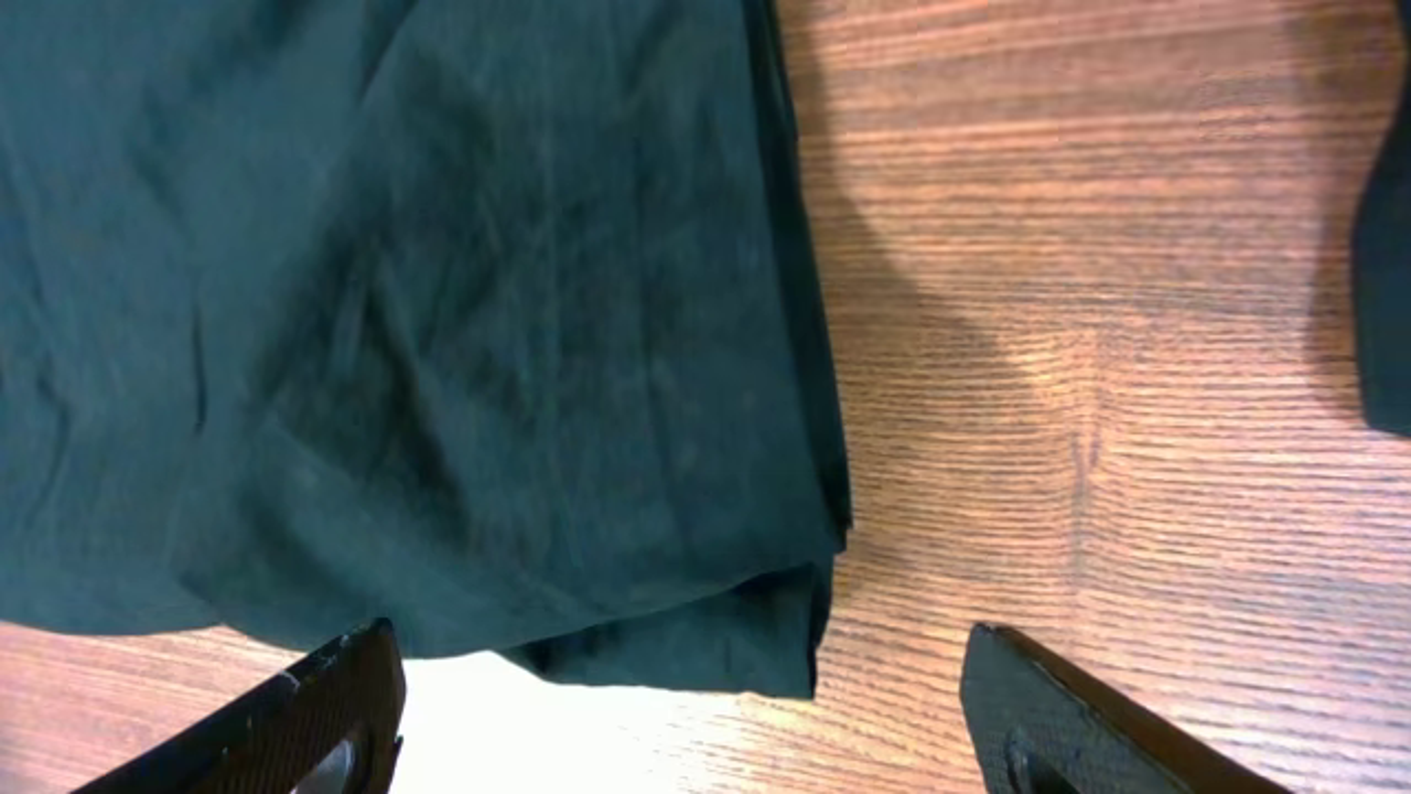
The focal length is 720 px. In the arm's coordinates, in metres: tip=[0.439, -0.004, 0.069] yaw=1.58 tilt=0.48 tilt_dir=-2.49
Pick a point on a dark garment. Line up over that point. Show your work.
Dark garment: at (1383, 219)
Spot straight below the gripper: (763, 570)
Error right in the image ≈ 0.106 m
Error up in the image ≈ 0.065 m
Image right, in the arm's axes = (cos(yaw), sin(yaw)) = (cos(1.58), sin(1.58)) = (-0.009, 1.000)
Image up, in the arm's axes = (-sin(yaw), cos(yaw)) = (-1.000, -0.009)
Move = error right × image right + error up × image up = 0.106 × (-0.009, 1.000) + 0.065 × (-1.000, -0.009) = (-0.066, 0.105) m
Target = tip + move = (0.439, -0.004) + (-0.066, 0.105) = (0.373, 0.101) m
Distance to move = √((-0.066)² + 0.105²) = 0.124 m
Lined up before the move (within 0.02 m)? 0.124 ≥ 0.02, so no
